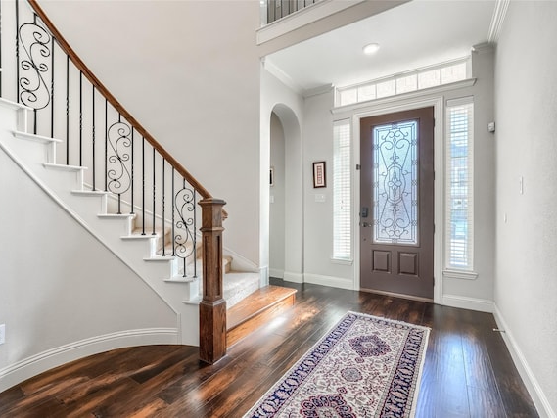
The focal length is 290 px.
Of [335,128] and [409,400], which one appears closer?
[409,400]

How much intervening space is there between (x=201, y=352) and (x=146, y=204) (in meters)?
2.48

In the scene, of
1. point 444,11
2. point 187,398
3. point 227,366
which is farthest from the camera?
point 444,11

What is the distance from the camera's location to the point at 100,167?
403 cm

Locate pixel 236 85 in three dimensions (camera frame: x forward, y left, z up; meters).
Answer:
(3.45, 0.52, 1.50)

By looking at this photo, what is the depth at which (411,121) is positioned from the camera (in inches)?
139

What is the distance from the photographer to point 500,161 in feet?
9.13

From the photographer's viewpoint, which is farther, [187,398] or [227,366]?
[227,366]

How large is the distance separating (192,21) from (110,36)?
130cm

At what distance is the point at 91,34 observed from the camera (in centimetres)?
393

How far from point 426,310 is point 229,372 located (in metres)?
2.27

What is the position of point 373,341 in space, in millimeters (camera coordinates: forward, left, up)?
(2429, -792, -1108)

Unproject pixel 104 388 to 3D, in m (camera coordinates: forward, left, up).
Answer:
(1.77, 1.11, -1.13)

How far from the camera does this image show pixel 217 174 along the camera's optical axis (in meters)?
3.56

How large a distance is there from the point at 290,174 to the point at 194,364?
9.37ft

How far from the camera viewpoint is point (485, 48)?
3.09m

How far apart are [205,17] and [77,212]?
2.88 m

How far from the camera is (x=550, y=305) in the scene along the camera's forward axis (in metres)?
1.50

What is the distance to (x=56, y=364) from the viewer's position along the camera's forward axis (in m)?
1.98

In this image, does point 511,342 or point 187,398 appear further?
point 511,342

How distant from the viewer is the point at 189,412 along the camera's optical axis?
1566 millimetres

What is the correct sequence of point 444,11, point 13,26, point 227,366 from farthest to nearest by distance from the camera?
1. point 13,26
2. point 444,11
3. point 227,366

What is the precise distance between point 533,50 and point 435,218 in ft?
6.32
